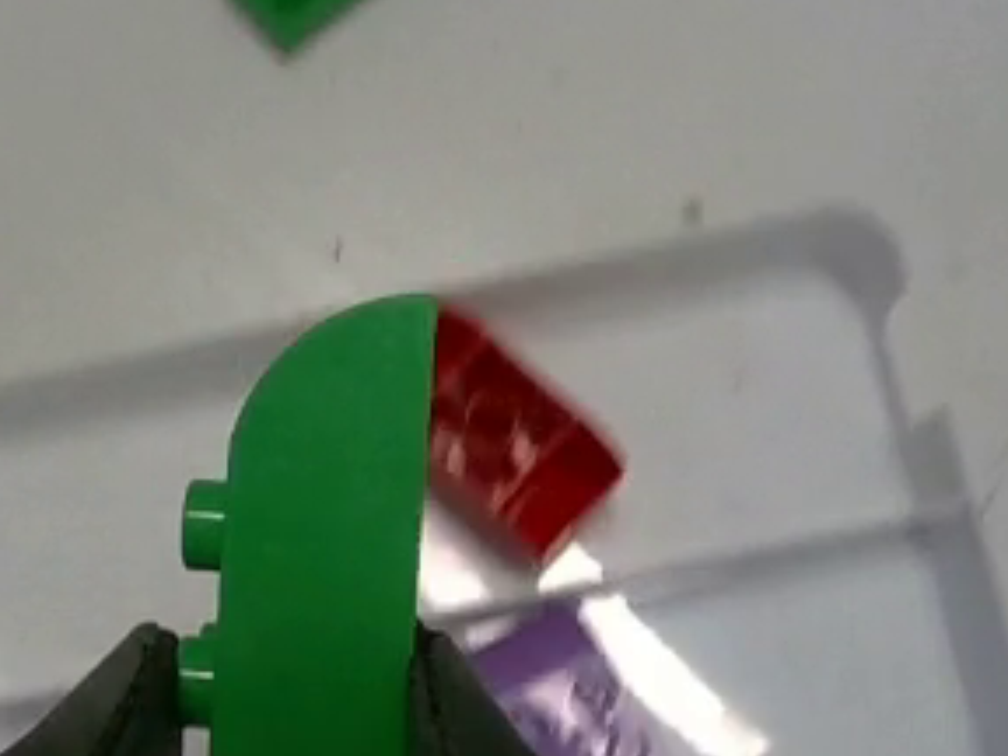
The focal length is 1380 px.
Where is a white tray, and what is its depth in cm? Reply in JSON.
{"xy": [785, 554], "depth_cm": 36.1}
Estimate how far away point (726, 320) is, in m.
0.38
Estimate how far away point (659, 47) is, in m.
0.39
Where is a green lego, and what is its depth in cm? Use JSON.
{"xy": [295, 680], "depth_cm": 13.6}
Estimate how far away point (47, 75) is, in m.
0.40
